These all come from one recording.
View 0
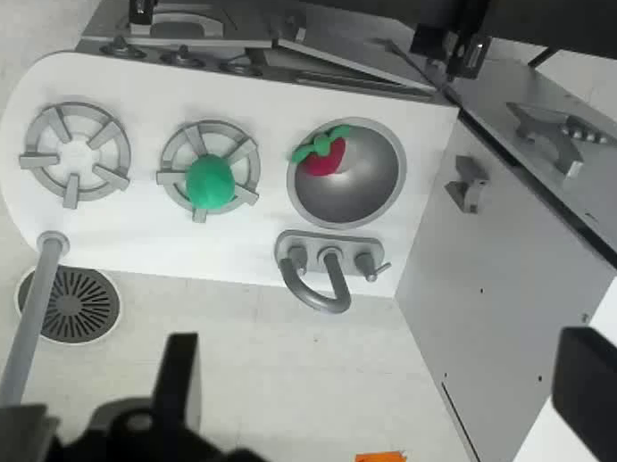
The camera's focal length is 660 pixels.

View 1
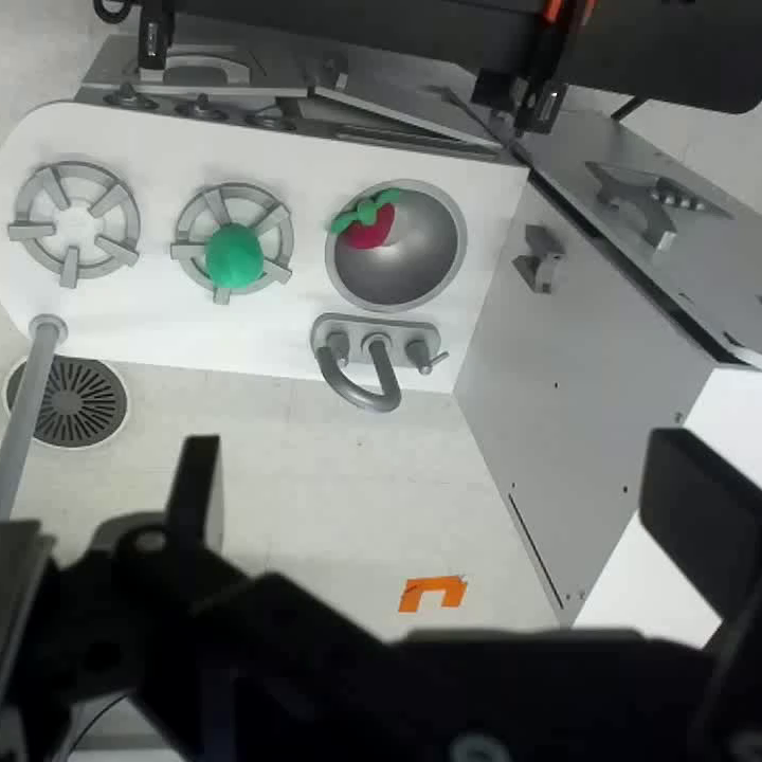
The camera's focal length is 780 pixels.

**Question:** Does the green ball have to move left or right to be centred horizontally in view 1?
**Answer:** right

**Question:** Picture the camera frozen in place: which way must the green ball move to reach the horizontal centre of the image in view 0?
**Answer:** right

